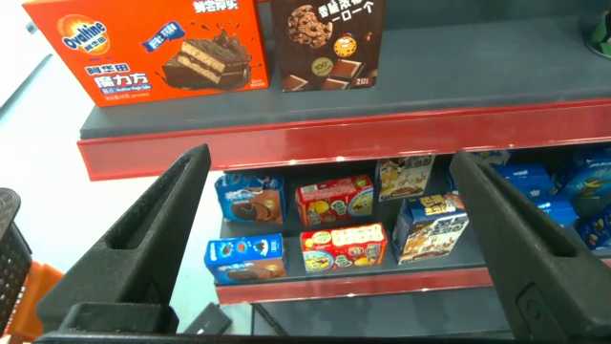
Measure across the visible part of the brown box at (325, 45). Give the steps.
Actual size ≈ 5.9 cm
Endpoints: (276, 45), (380, 45)
Size in pixels = 380 - 276 = 104 px
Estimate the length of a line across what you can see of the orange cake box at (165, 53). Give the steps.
Actual size ≈ 11.6 cm
Endpoints: (57, 53), (263, 53)
Size in pixels = 263 - 57 = 206 px
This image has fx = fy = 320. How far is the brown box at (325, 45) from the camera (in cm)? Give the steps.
Distance from the camera = focal length * actual size / size in pixels = 320 * 5.9 / 104 = 18.2 cm
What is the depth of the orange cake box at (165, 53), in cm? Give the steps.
Distance from the camera = focal length * actual size / size in pixels = 320 * 11.6 / 206 = 18.0 cm
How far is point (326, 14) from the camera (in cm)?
16.2
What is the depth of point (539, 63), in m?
0.21
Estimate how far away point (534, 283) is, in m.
0.08
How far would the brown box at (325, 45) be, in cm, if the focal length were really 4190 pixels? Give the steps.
Distance from the camera = focal length * actual size / size in pixels = 4190 * 5.9 / 104 = 237.7 cm
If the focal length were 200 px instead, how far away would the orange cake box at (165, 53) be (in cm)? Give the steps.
Distance from the camera = focal length * actual size / size in pixels = 200 * 11.6 / 206 = 11.3 cm
